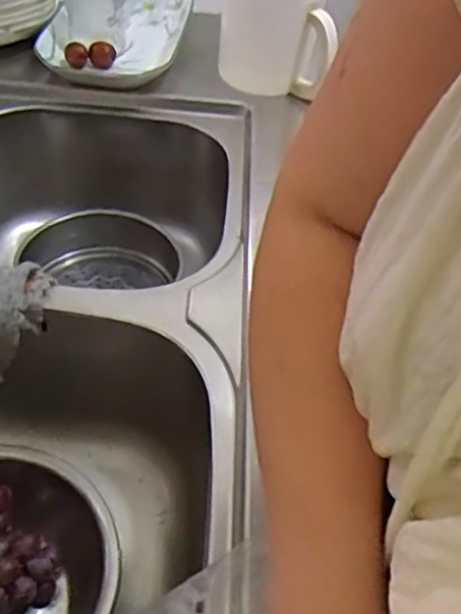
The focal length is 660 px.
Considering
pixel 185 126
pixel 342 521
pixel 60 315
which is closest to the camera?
pixel 342 521

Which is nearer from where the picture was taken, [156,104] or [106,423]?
[106,423]

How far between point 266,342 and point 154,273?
0.543 meters

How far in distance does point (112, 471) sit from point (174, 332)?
19.9 centimetres

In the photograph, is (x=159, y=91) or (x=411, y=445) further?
(x=159, y=91)

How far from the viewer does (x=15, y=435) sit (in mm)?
659

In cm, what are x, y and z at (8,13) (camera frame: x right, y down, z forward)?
(-27.7, -36.6, 80.1)

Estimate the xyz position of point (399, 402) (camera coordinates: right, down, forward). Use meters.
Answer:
(0.064, 0.036, 0.254)

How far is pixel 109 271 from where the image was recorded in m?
0.847

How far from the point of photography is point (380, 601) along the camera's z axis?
28.5 cm

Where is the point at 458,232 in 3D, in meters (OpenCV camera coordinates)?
(0.074, -0.024, 0.220)

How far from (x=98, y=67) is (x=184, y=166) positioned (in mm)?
164

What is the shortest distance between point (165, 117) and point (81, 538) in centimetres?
49.8

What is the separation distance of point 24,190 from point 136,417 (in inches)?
15.92

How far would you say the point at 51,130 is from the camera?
832mm

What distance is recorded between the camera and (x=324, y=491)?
309 mm

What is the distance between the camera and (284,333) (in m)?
0.322

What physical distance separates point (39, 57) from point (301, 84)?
0.331m

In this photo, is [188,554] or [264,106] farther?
[264,106]

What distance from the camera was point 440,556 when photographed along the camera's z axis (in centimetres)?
24.0

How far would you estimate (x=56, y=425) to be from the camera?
2.157 ft

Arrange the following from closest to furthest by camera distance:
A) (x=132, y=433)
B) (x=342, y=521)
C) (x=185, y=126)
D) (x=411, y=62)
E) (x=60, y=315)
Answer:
(x=411, y=62), (x=342, y=521), (x=60, y=315), (x=132, y=433), (x=185, y=126)

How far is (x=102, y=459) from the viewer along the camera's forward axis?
0.661m
